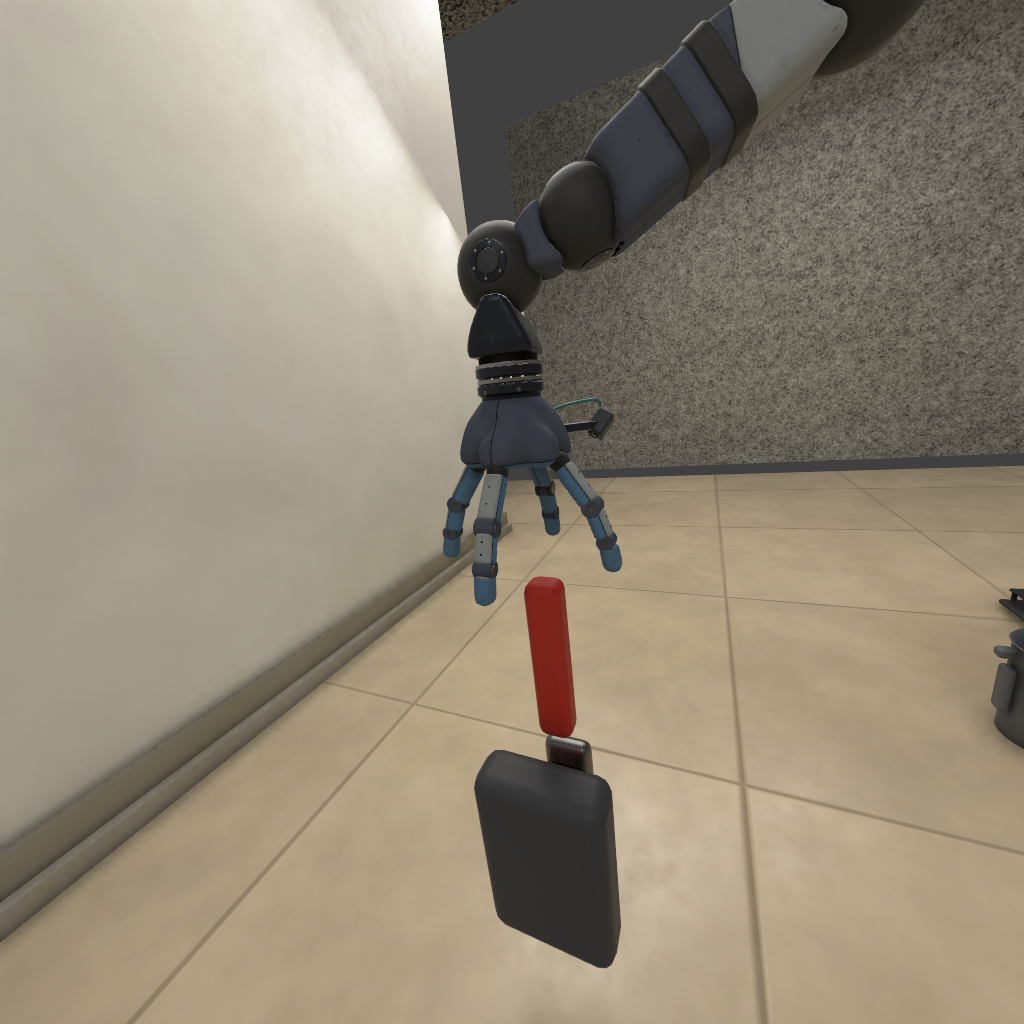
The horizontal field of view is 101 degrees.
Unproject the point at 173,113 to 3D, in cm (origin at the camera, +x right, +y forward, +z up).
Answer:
(-59.3, 73.1, 69.8)

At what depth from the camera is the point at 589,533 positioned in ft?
5.794

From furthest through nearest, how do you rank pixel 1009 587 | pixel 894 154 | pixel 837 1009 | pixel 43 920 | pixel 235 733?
pixel 894 154 > pixel 1009 587 > pixel 235 733 > pixel 43 920 > pixel 837 1009

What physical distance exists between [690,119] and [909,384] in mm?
2937

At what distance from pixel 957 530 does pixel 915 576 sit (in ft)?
1.526

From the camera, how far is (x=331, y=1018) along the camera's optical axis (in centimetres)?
42.7

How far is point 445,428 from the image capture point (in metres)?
1.500

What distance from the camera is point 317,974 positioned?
1.516 feet

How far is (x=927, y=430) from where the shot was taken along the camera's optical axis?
2.319 metres

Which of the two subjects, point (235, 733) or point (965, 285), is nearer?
point (235, 733)

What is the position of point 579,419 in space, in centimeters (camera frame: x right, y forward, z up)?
(49.9, 308.5, 68.4)

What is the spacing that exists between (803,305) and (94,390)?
305.3cm

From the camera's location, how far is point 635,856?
0.540 meters

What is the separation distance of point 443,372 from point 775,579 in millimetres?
1250

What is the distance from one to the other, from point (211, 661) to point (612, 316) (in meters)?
2.849

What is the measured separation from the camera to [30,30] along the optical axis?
22.69 inches

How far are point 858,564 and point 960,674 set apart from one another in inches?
20.20

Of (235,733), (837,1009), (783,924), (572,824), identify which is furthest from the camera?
(235,733)

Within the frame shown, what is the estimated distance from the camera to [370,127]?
1159 mm

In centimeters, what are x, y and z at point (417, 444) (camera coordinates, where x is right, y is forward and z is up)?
(-30.7, 135.5, 21.9)

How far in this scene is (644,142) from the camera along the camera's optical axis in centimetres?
27.6

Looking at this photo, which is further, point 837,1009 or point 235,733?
point 235,733

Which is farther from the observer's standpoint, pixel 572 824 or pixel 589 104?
pixel 589 104
